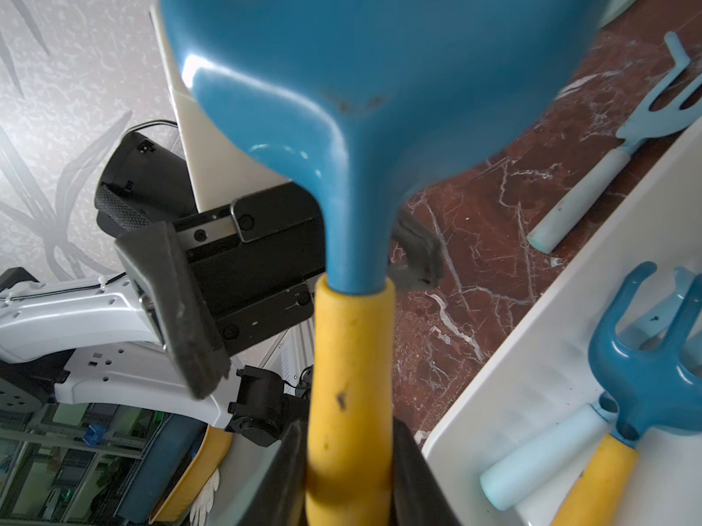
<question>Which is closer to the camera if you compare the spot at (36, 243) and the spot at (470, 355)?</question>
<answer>The spot at (470, 355) is closer.</answer>
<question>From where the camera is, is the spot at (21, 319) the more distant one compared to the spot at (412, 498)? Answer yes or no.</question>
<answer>yes</answer>
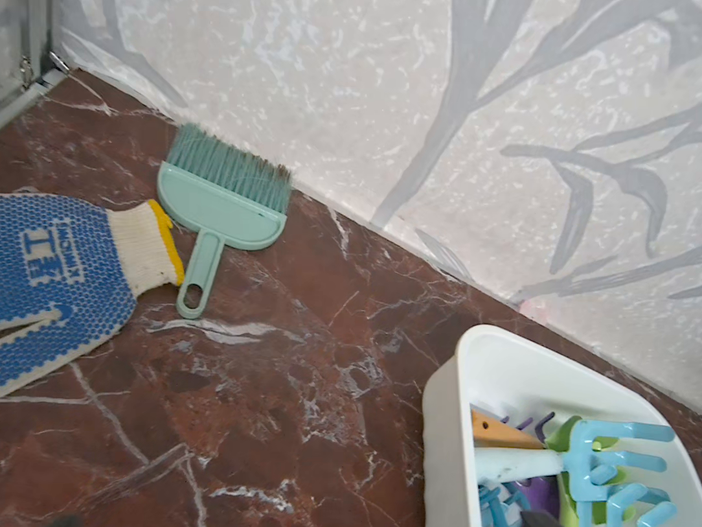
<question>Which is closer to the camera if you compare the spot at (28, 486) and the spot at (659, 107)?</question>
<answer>The spot at (28, 486) is closer.</answer>
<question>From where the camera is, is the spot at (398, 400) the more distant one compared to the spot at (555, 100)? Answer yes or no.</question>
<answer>no</answer>
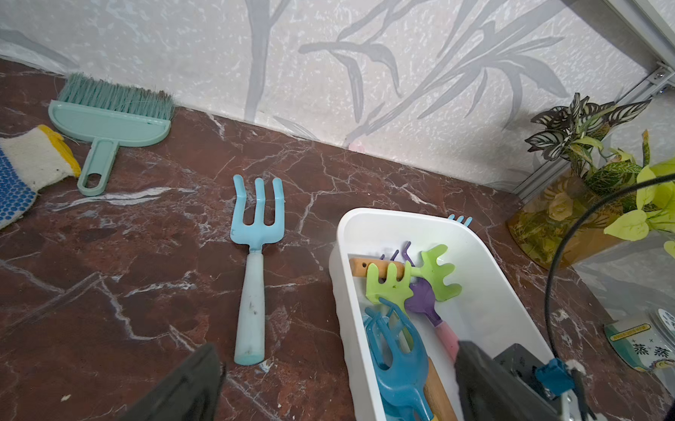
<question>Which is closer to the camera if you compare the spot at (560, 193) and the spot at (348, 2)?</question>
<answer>The spot at (348, 2) is closer.</answer>
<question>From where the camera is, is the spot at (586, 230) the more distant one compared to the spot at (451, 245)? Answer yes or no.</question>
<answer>yes</answer>
